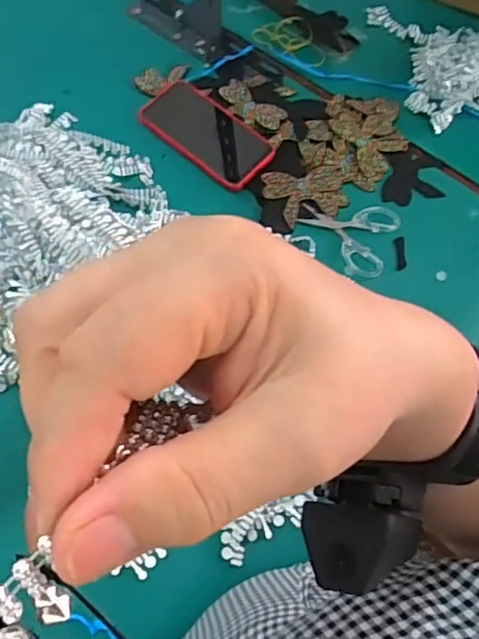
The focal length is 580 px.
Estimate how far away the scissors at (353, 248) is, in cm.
66.3
